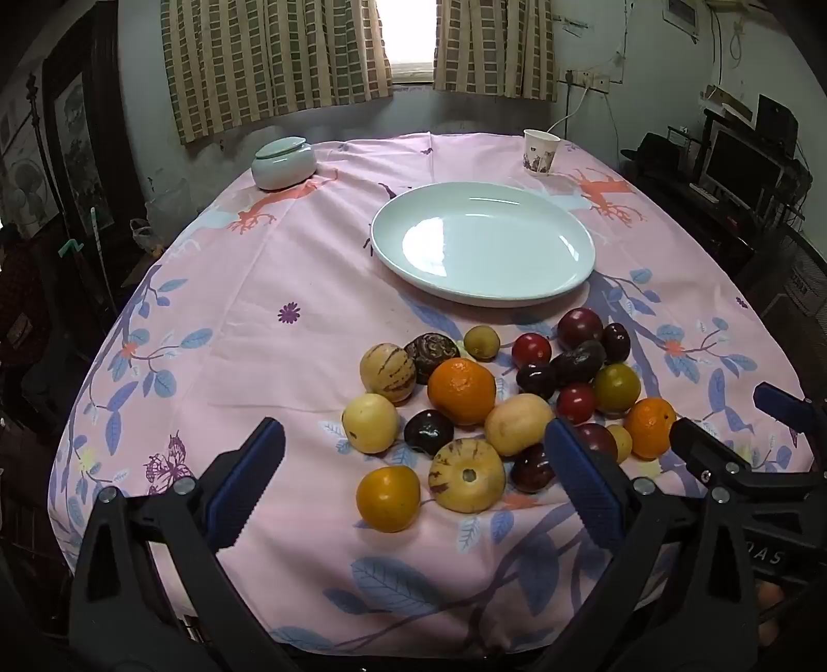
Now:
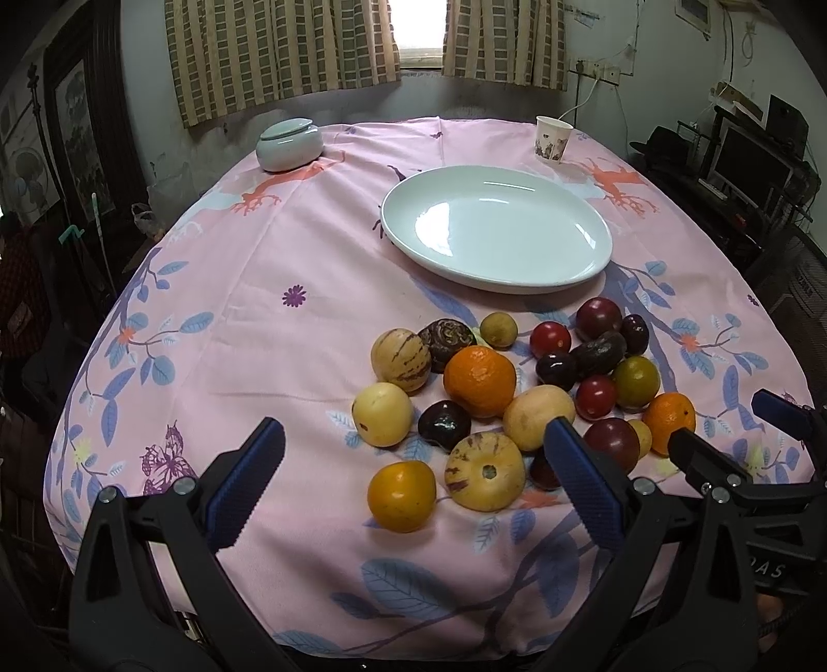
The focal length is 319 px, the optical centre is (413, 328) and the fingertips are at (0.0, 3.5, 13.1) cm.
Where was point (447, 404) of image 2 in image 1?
[431, 413]
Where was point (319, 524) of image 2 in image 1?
[312, 525]
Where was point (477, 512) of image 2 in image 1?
[459, 513]
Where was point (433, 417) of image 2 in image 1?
[418, 426]
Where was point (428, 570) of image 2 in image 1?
[414, 568]
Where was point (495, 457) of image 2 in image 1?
[474, 461]
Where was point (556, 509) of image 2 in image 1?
[535, 511]
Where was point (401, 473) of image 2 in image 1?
[386, 477]
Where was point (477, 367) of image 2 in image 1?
[457, 378]
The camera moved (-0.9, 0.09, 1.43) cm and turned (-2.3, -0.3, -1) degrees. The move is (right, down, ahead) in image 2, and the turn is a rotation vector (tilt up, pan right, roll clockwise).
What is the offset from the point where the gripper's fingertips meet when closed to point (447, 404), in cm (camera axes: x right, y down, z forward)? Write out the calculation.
Same point in image 1: (431, 413)
Lens distortion: small
With the camera's turn undone = (431, 413) rotated by (2.3, 0.3, 1) degrees = (431, 400)
Disparity in x = 431 - 447 = -16 px
Pixels from centre = 431 - 413 = 18 px
Depth = (focal length * move right - pixels from centre * move ahead) / disparity = (319 * (-0.9) - 18 * 1.43) / (-16) = (-287.1 - 25.74) / (-16) = -312.84 / (-16) = 19.6 cm
Right of the camera ≈ 2.2 cm
Down from the camera ≈ 4.8 cm
Offset = (right, down, depth) - fingertips = (2.2, 4.8, 19.6) - (0.0, 3.5, 13.1) = (2.2, 1.3, 6.5) cm
If I closed now, would that point be between the fingertips? no
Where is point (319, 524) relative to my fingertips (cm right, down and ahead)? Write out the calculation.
Same point in image 1: (312, 525)
Lens distortion: too large to triangulate
Depth by eye ≈ 15.1 cm
Right of the camera ≈ -5.4 cm
Down from the camera ≈ 11.2 cm
Offset = (right, down, depth) - fingertips = (-5.4, 11.2, 15.1) - (0.0, 3.5, 13.1) = (-5.4, 7.7, 2.0) cm
If I closed now, would that point be between the fingertips? no
